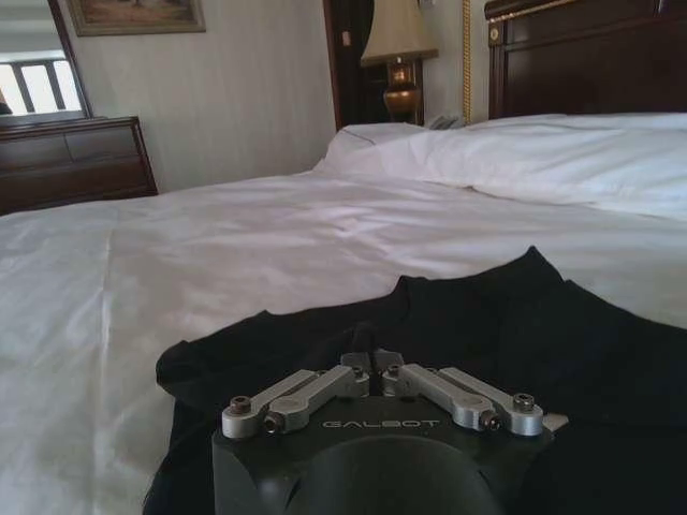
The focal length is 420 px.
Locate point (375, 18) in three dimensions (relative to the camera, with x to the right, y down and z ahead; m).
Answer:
(0.154, -1.316, 2.262)

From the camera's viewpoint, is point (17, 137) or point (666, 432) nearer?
point (666, 432)

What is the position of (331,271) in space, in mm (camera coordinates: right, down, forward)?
(-20, 12, 568)

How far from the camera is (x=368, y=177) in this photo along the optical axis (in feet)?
3.94

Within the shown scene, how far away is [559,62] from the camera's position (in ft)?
5.79

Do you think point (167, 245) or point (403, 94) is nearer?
point (167, 245)

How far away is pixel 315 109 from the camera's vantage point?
11.565 feet

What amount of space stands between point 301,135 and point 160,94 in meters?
1.10

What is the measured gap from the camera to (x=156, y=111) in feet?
9.70

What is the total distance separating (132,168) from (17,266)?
2.03m

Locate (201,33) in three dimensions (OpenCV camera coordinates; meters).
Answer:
(-1.028, -1.624, 2.969)

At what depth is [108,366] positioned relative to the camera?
1.299 feet

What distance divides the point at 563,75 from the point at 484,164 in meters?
1.23

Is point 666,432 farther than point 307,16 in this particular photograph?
No

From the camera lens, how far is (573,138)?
2.521ft

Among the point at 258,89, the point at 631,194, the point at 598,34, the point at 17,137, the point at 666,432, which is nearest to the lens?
the point at 666,432

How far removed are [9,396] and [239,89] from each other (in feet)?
10.52

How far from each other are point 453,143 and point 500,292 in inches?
23.50

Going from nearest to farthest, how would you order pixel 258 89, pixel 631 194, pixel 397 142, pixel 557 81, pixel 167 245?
pixel 631 194 → pixel 167 245 → pixel 397 142 → pixel 557 81 → pixel 258 89

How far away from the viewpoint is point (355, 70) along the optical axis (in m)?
3.39

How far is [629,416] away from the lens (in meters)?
0.29

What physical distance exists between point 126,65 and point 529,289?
10.477 feet

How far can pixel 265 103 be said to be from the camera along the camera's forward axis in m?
3.32
